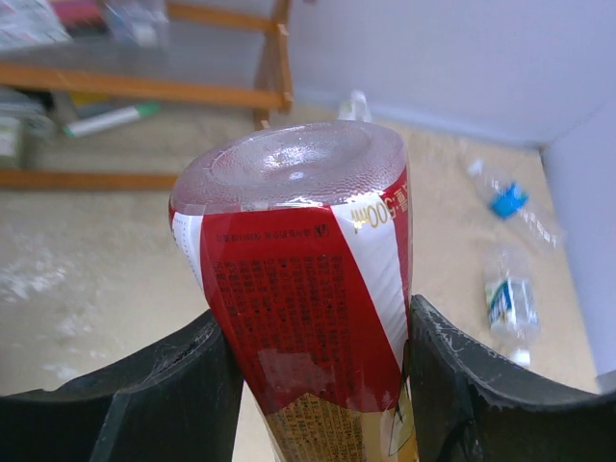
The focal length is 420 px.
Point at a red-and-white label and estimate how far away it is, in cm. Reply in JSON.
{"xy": [301, 279], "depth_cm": 9.3}
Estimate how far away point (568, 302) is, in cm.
77.8
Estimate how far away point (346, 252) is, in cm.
9.0
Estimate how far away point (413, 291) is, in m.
0.663
